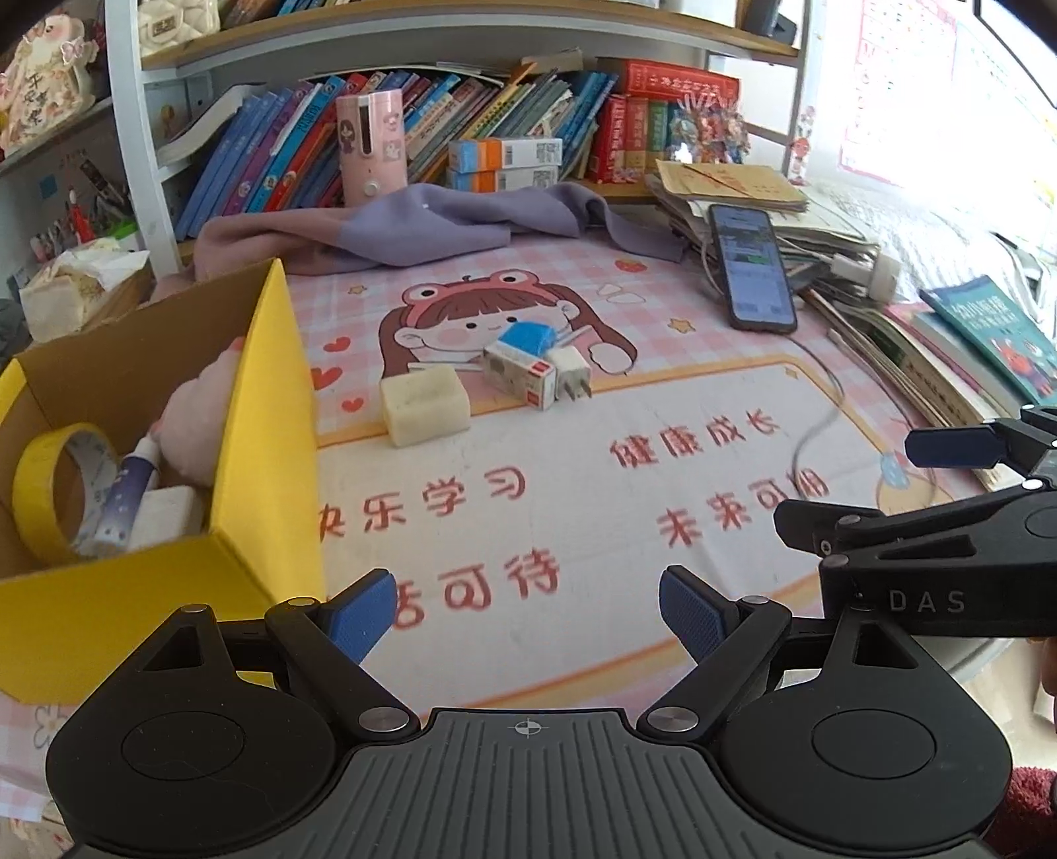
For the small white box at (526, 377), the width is 3.1 cm.
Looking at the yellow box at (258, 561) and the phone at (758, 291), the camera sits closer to the yellow box.
